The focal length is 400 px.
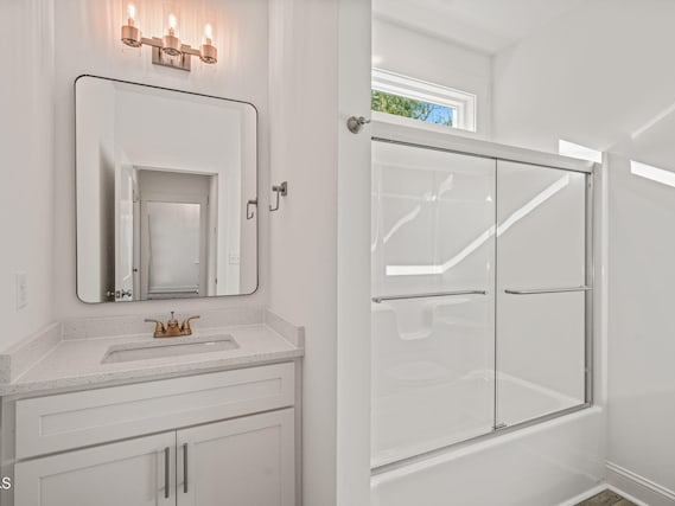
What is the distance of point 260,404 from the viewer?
156 centimetres

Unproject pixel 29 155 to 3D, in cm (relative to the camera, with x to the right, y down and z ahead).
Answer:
(-111, -35, 147)

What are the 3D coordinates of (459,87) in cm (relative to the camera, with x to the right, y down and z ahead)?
(85, -116, 273)

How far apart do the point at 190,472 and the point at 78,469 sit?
0.35 meters

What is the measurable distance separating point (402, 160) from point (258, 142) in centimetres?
76

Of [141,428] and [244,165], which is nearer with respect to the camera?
[141,428]

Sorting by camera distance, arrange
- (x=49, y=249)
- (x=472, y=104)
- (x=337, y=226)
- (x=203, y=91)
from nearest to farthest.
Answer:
(x=337, y=226)
(x=49, y=249)
(x=203, y=91)
(x=472, y=104)

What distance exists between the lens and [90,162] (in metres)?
1.79

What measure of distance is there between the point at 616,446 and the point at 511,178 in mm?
1501

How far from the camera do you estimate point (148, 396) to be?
4.64 ft

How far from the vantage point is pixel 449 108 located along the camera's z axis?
280 cm

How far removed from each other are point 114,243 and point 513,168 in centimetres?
208

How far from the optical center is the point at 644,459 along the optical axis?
6.12 ft

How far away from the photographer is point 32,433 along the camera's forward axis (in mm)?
1276

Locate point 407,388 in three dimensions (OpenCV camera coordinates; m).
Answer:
(0.37, 0.71, 2.07)

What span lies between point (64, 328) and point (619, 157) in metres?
2.77

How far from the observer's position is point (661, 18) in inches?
72.0

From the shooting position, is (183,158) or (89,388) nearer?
(89,388)

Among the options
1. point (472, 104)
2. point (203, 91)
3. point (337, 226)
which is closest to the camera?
point (337, 226)

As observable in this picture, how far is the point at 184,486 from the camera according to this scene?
144cm

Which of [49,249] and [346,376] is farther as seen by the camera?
[49,249]

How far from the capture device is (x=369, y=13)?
1.33 m

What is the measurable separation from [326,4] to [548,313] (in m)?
1.95
